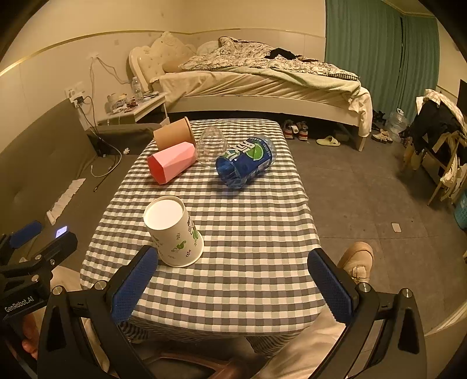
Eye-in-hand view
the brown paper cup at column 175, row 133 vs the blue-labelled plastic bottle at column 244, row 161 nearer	The blue-labelled plastic bottle
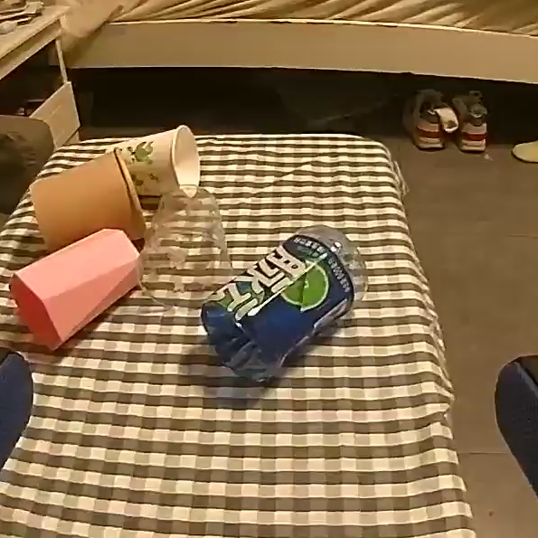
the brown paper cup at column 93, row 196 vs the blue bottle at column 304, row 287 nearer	The blue bottle
